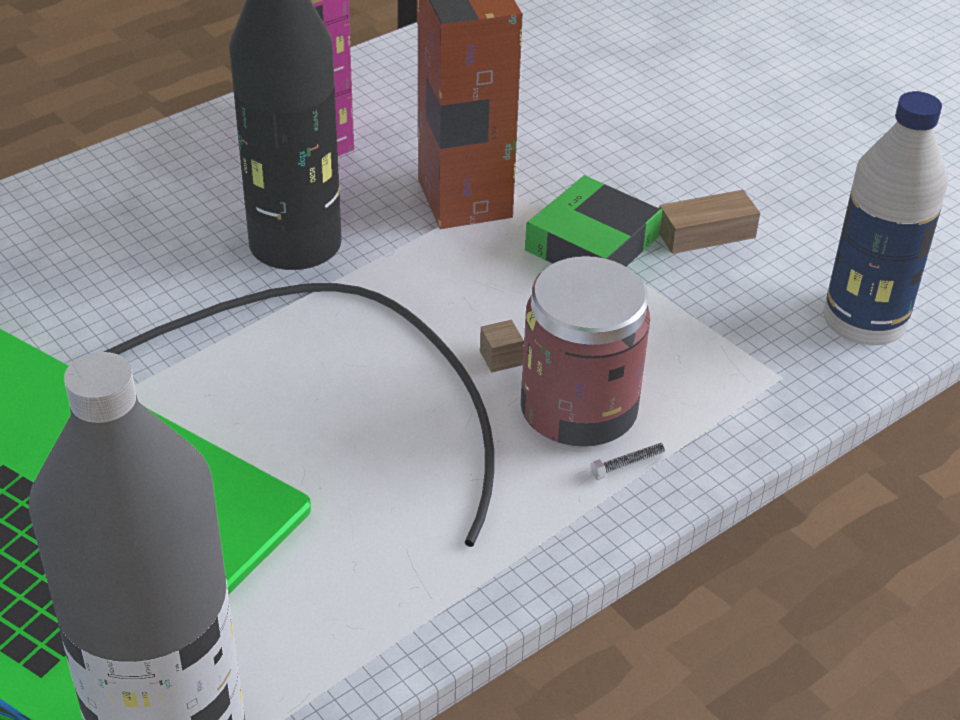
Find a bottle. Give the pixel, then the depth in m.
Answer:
(134, 558), 0.725 m

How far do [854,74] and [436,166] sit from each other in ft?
1.527

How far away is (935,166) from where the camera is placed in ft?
3.611

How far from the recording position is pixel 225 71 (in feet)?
9.778

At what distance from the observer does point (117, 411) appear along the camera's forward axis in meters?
0.701

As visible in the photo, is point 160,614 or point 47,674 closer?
point 160,614

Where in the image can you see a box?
[468,108]

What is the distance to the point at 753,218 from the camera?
1.274m

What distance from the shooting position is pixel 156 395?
3.728ft

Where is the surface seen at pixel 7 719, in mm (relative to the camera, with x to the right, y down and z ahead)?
(-258, 196, 848)

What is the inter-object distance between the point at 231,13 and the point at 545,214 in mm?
2046

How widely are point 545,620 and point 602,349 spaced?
7.26 inches

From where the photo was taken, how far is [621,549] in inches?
40.94

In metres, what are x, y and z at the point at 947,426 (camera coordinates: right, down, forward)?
(0.698, 0.099, 2.317)

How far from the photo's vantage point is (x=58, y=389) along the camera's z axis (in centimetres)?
112.1

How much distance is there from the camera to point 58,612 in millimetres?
777

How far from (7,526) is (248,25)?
1.280ft

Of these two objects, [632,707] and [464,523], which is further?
[632,707]

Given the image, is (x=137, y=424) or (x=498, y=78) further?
(x=498, y=78)
